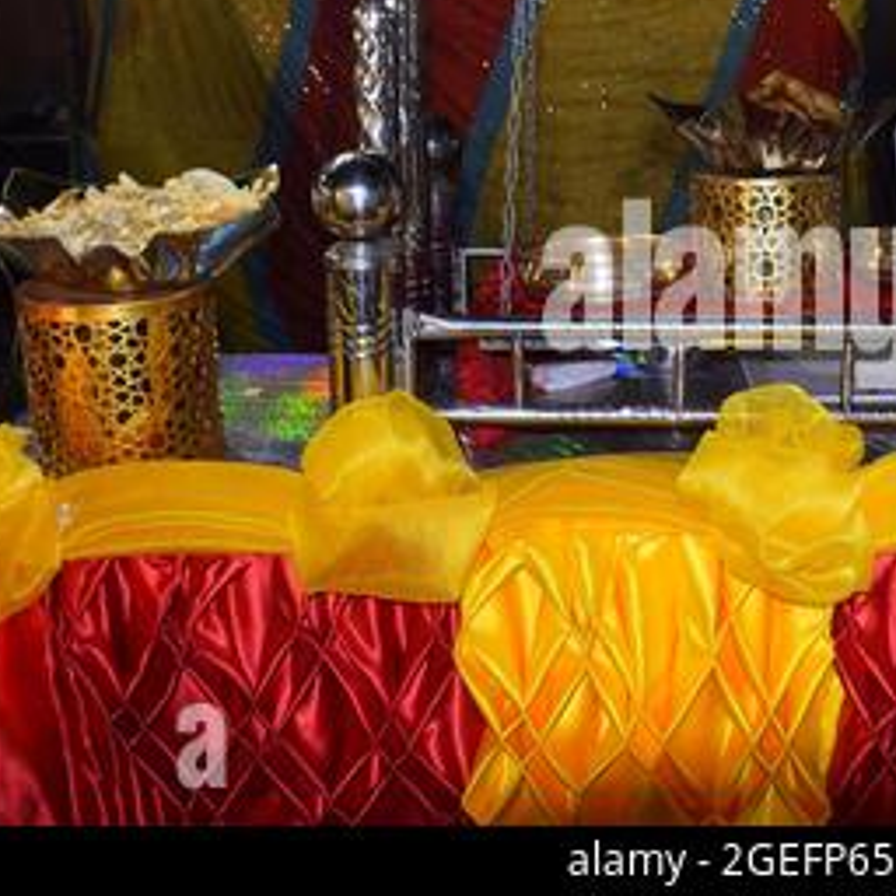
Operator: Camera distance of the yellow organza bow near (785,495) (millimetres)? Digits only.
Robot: 1747
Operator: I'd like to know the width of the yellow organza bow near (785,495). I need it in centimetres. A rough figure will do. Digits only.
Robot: 18
